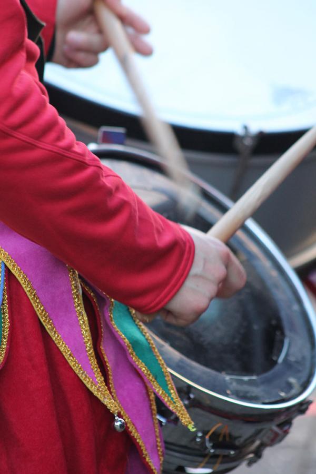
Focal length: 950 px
How much jaw opening does the drum lug located at (220, 448) require (inches)? 0.7 inches
Compute the depth of the drum lug located at (220, 448) in camera coordinates. Report lengths in inches. 41.8 inches
